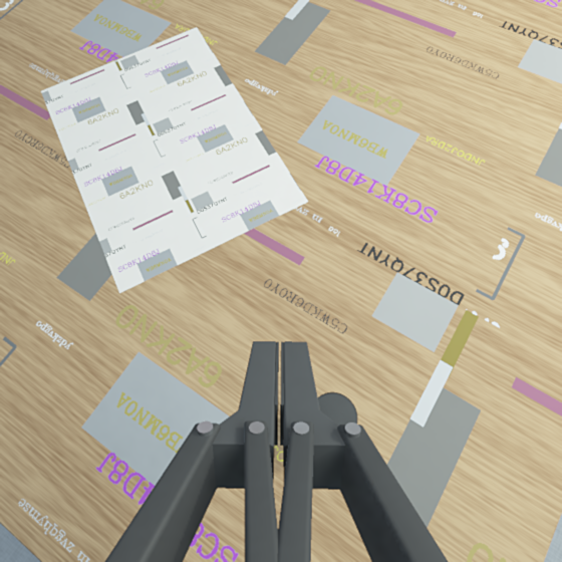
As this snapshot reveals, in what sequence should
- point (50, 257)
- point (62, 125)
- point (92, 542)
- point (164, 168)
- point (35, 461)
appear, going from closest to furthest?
point (92, 542) < point (35, 461) < point (50, 257) < point (164, 168) < point (62, 125)

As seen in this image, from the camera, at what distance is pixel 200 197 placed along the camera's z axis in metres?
0.408

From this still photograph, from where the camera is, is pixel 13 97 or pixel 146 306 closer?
pixel 146 306

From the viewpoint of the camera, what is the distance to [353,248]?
379 millimetres

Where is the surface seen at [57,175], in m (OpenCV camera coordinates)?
(-0.249, -0.118, 0.427)

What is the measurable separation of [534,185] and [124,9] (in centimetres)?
55.3

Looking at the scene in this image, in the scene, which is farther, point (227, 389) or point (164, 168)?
point (164, 168)

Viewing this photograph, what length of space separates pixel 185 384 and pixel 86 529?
0.433 feet

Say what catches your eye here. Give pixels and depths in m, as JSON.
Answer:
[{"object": "cylinder", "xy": [338, 407], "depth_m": 0.280}]

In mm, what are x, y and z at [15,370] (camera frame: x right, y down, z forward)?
(-245, 83, 354)

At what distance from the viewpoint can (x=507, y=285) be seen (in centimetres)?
35.8

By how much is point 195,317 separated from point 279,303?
0.081 meters

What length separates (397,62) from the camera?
1.504ft

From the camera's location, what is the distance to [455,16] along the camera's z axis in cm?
48.0

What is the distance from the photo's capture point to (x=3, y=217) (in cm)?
41.2

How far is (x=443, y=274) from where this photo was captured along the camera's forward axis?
365mm

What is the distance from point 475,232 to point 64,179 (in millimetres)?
439

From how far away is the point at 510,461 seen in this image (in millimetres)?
309
